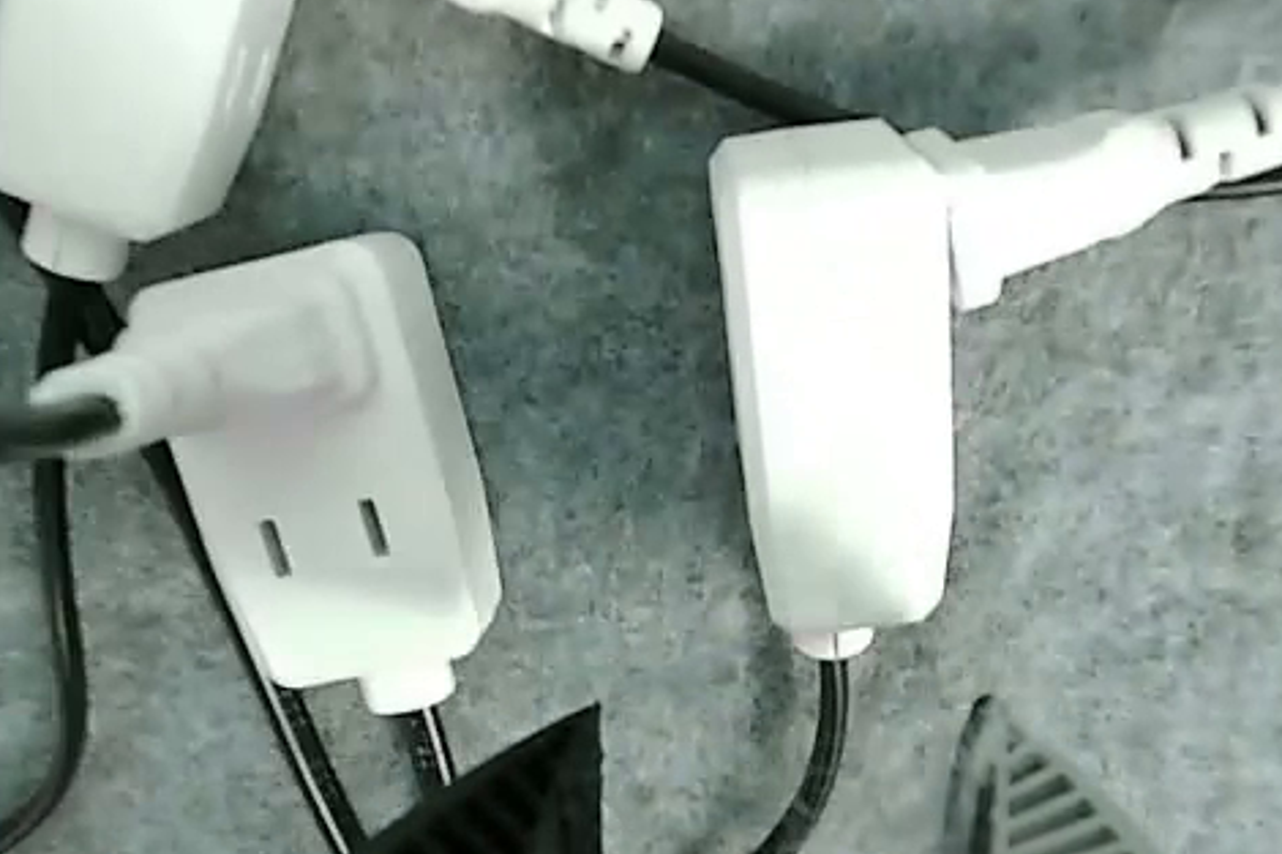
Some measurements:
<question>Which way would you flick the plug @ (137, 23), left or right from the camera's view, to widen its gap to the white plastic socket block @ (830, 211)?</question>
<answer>Left</answer>
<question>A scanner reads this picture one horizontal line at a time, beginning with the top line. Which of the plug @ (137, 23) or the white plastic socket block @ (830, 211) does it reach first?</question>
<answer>The plug</answer>
